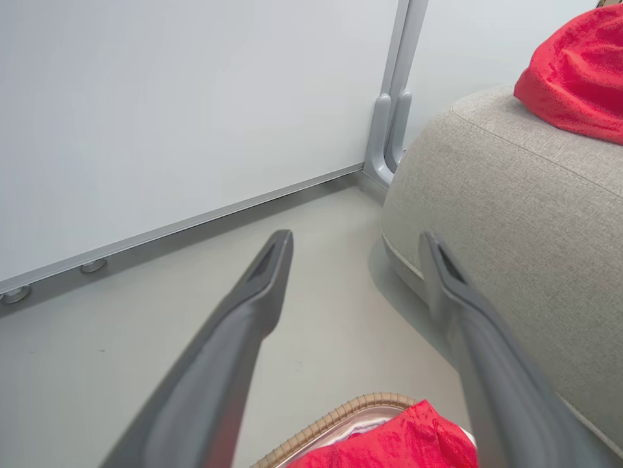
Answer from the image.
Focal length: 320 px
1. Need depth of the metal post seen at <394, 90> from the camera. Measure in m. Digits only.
0.642
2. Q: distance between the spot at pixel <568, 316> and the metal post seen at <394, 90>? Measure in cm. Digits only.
53.5
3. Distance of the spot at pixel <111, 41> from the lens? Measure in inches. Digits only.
13.6
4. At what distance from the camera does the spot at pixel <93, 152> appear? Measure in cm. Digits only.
40.4
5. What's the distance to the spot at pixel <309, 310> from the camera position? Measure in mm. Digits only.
520
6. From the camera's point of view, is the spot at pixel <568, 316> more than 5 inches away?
yep
